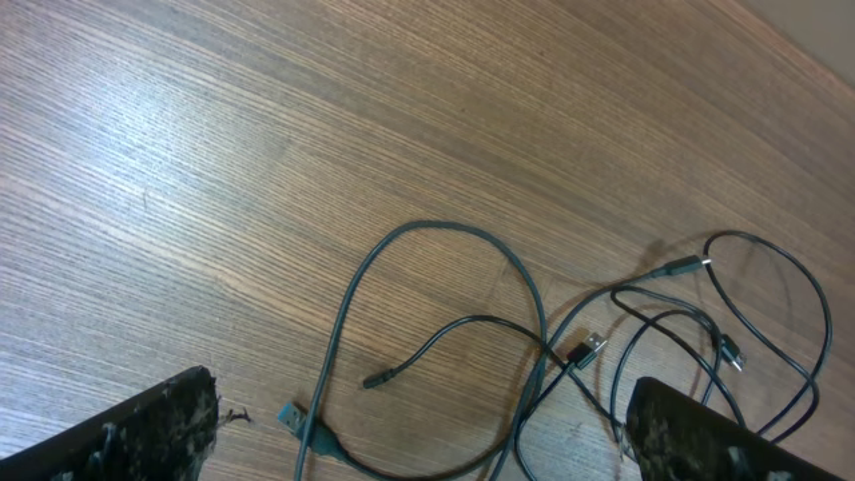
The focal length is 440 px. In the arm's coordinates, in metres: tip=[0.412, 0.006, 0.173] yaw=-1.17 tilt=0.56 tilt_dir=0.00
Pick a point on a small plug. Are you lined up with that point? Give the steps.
Small plug: at (583, 354)
Going straight down, the gripper lands at: (355, 310)
Error right in the picture ~ 0.164 m
Error up in the picture ~ -0.035 m
Picture right, in the arm's axes = (cos(yaw), sin(yaw)) = (cos(-1.17), sin(-1.17)) = (0.390, -0.921)
Picture up, in the arm's axes = (-sin(yaw), cos(yaw)) = (0.921, 0.390)
Move = error right * picture right + error up * picture up = 0.164 * (0.390, -0.921) + (-0.035) * (0.921, 0.390) = (0.032, -0.165) m
Goal = tip + move = (0.412, 0.006) + (0.032, -0.165) = (0.444, -0.159) m
Length of the move = sqrt(0.032**2 + (-0.165)**2) = 0.168 m
Lined up (within 0.02 m)? 0.168 >= 0.02, so no
